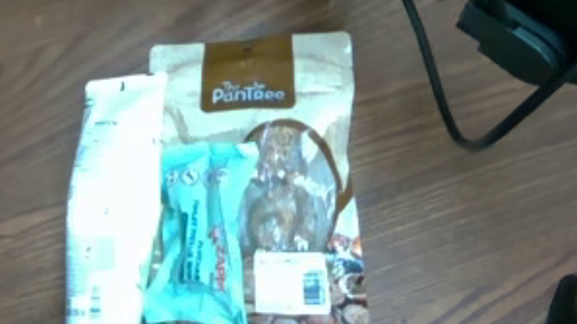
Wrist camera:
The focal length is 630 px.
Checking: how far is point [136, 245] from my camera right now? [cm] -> About 43.1 centimeters.
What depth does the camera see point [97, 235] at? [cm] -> Roughly 43.1 centimeters.
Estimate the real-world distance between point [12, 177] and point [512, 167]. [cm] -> Somewhere around 38.6 centimeters.
